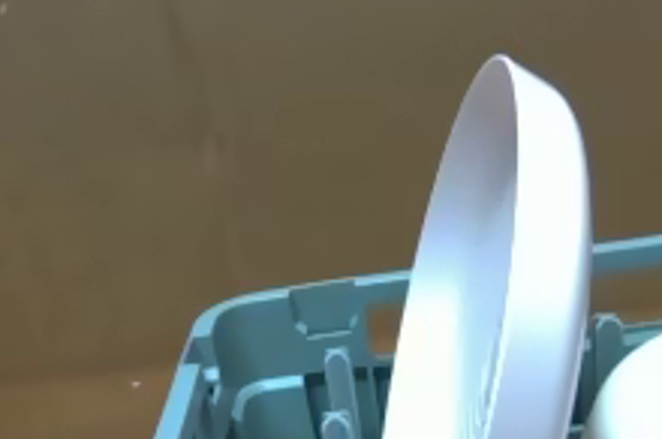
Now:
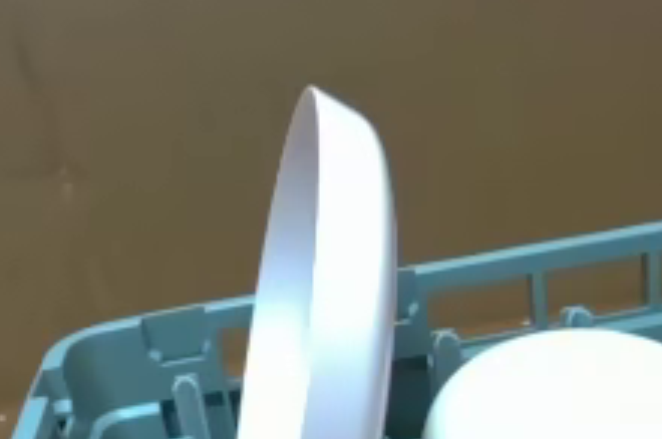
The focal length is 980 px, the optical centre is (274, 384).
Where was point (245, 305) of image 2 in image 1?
[398, 280]
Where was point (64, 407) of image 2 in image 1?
[213, 375]
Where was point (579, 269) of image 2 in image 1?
out of view
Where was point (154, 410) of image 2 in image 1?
[297, 383]
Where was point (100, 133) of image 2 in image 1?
[247, 105]
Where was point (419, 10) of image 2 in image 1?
out of view
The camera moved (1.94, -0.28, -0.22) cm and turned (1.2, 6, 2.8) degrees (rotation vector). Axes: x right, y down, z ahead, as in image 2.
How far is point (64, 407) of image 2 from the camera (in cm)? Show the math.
In image 1: (213, 375)
Lens distortion: small
With the camera's turn undone = (213, 375) rotated by (-1.2, -6, -2.8) degrees = (109, 401)
Parallax in x = 109 - 64 = 45 px
Pixels from centre = 109 - 274 = -165 px
Depth = (focal length · move right - pixels from centre · move ahead) / parallax = (980 · 1.94 - (-165) · (-0.22)) / 45 = (1901.2 - 36.3) / 45 = 1864.9 / 45 = 41.4 cm
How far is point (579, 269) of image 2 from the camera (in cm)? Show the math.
In image 1: out of view, so can't triangulate
Depth ≈ 44.7 cm
